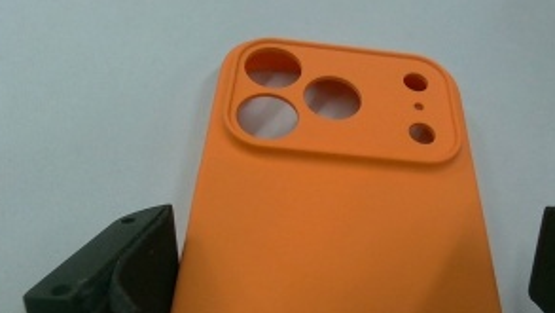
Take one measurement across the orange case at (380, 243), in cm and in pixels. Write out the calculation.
Physical size ≈ 6.6 cm
Edge pixels: (186, 243), (487, 243)
Size in the image = 487 − 186 = 301 px
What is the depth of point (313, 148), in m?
0.10
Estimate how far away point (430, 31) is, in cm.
16.0
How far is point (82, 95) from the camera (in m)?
0.13
